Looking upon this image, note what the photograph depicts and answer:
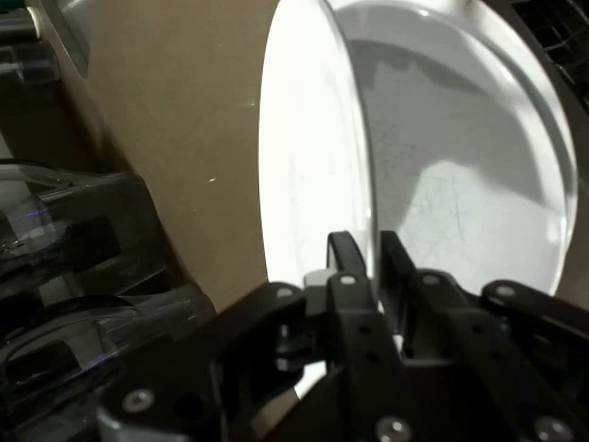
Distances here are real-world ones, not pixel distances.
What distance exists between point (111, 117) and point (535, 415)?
614 mm

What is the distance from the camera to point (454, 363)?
0.10 m

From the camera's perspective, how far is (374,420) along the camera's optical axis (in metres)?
0.07

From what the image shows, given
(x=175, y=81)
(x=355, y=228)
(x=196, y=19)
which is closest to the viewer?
(x=355, y=228)

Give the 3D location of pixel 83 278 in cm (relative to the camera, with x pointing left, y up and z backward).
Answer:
(26.6, -7.2, -56.3)

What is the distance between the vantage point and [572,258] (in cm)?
20.4

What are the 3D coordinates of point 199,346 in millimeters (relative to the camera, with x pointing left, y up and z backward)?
(21, -28, -99)

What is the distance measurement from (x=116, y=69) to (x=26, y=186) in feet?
0.57

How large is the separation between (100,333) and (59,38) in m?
0.44

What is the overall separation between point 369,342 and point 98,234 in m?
0.54

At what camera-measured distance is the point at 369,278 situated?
14.3 cm

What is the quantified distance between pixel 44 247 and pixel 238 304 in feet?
1.63

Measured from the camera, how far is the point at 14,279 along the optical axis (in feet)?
1.67

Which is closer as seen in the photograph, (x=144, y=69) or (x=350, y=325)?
(x=350, y=325)

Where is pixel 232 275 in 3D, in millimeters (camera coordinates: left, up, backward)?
(68, -60, -487)

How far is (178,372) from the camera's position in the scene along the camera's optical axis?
0.298 ft

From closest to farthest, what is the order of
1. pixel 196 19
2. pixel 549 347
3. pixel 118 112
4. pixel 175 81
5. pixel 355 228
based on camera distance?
pixel 549 347, pixel 355 228, pixel 196 19, pixel 175 81, pixel 118 112

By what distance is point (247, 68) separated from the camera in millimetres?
348

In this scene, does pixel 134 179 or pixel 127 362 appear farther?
pixel 134 179

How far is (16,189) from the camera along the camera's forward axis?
1.679 feet

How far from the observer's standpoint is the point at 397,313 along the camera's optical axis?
0.14 metres

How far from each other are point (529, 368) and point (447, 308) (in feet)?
0.10

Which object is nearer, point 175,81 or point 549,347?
point 549,347
